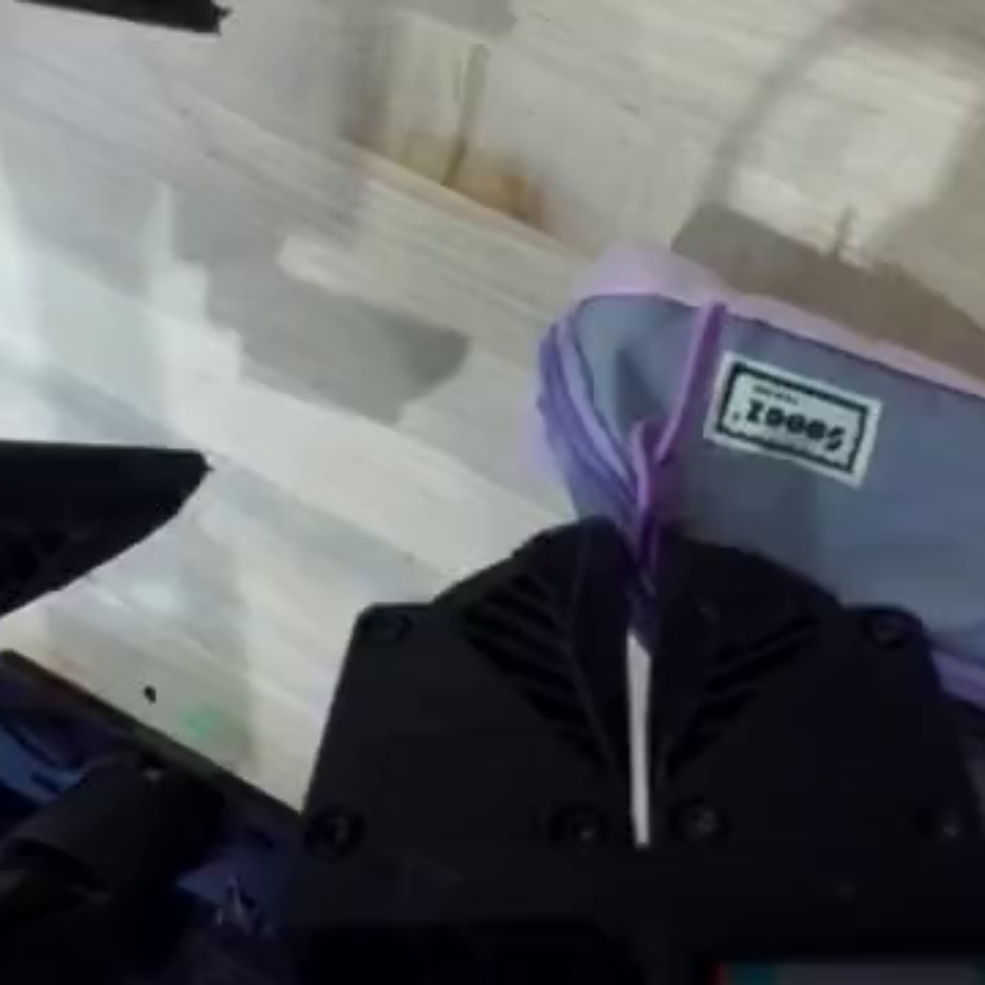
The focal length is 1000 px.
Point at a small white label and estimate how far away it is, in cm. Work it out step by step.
Position in the image: (783, 414)
Opposite edges: (714, 395), (874, 443)
Size in pixels = √((874 - 714)² + (443 - 395)²) = 167 px
Actual size ≈ 3.6 cm
Distance = focal length · actual size / size in pixels = 1000 · 3.6 / 167 = 21.6 cm
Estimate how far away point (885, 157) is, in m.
0.29
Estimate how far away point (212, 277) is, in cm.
37.3
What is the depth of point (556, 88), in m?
0.32
